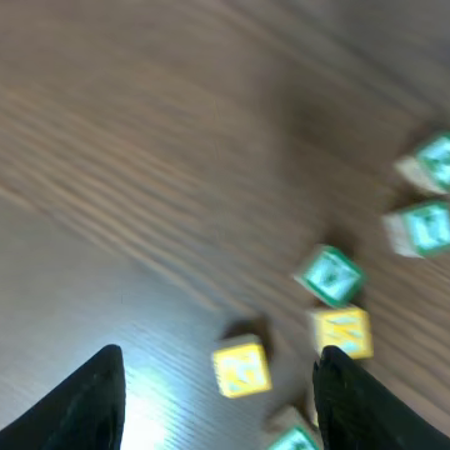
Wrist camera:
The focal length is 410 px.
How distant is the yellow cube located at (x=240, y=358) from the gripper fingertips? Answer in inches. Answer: 6.9 inches
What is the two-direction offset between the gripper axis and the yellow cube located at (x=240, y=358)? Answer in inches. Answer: Right: 0.6 inches, down: 4.7 inches
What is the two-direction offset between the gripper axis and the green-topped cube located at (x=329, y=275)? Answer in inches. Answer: Right: 2.9 inches, down: 2.9 inches
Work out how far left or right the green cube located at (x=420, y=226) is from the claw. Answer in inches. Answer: Right: 5.3 inches
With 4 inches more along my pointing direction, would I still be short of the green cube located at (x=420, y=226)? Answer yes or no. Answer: Yes
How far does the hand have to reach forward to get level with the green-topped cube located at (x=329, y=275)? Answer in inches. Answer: 6.0 inches
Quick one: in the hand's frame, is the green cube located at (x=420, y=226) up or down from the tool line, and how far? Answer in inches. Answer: Down: 1.8 inches
